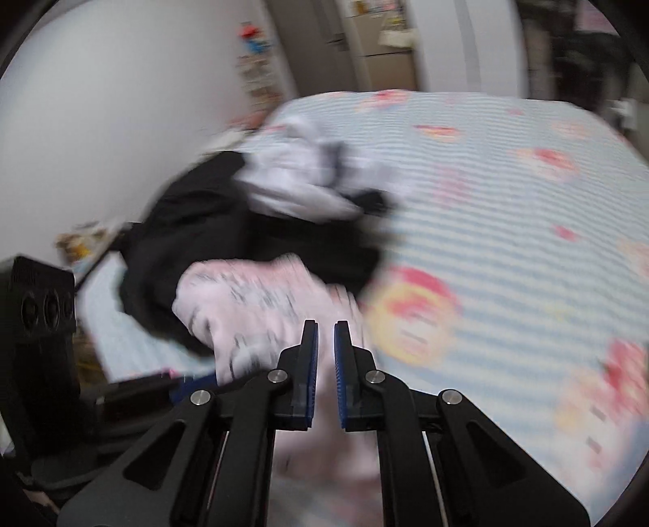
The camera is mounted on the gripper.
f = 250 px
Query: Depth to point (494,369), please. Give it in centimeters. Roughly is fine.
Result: Depth: 18 cm.
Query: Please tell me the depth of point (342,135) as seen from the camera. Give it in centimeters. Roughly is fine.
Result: 68 cm.
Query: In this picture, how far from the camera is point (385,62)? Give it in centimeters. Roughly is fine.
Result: 137 cm from the camera.
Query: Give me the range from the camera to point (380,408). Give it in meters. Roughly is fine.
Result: Roughly 0.07 m from the viewpoint.
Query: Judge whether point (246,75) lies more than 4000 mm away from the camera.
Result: no
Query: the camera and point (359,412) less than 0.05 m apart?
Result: no
